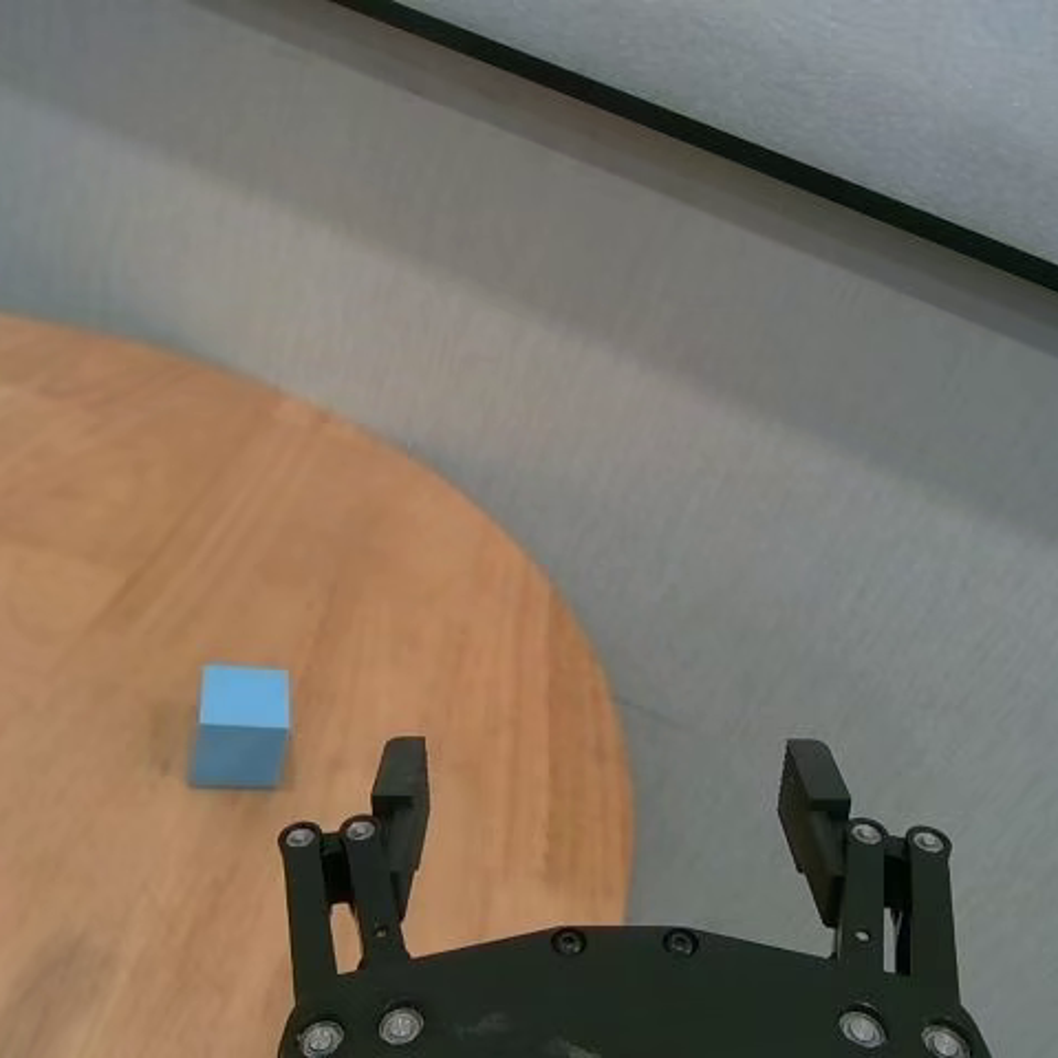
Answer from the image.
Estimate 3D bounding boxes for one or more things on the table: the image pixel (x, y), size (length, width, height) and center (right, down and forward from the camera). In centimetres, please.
- blue cube: [241, 739]; [3.0, 2.8, 3.1]; [-10.3, 7.3, 31.0] cm

